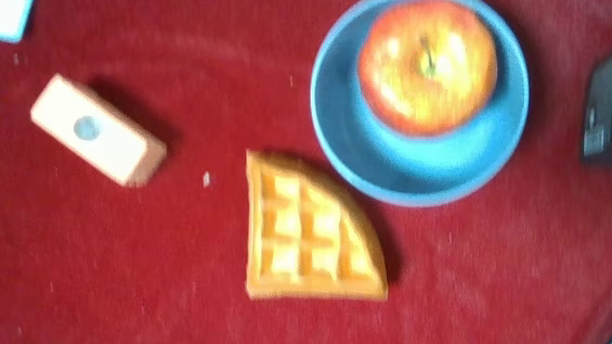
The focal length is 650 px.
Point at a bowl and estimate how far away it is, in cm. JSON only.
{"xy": [401, 169], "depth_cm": 39.5}
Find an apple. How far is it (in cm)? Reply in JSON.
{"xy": [427, 71], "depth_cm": 33.1}
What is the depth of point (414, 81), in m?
0.331
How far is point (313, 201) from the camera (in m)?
0.371
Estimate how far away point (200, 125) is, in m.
0.401
